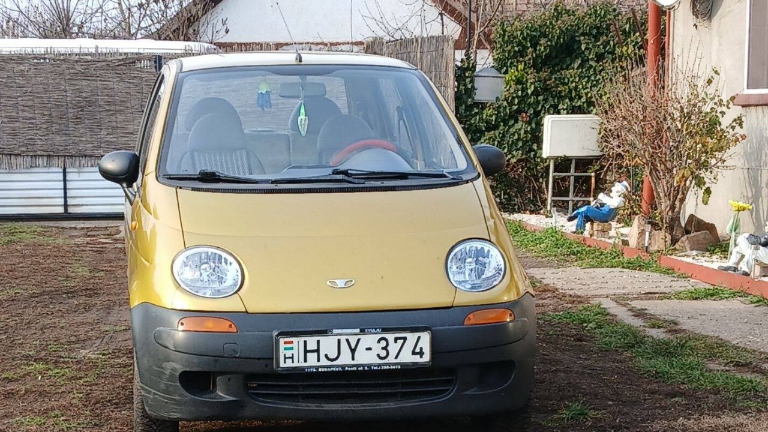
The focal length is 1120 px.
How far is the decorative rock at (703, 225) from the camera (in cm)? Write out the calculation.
Edge pixels: (684, 224), (719, 236)
Actual size ~ 35.0 cm
Apparent size = sqrt((719 - 684)**2 + (236 - 224)**2) = 37 px
Distance = focal length * actual size / apparent size = 1120 * 35.0 / 37 = 1059.5 cm
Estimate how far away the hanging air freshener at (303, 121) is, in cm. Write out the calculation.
Edge pixels: (303, 101), (303, 136)
Actual size ~ 16.4 cm
Apparent size = 136 - 101 = 35 px
Distance = focal length * actual size / apparent size = 1120 * 16.4 / 35 = 524.8 cm
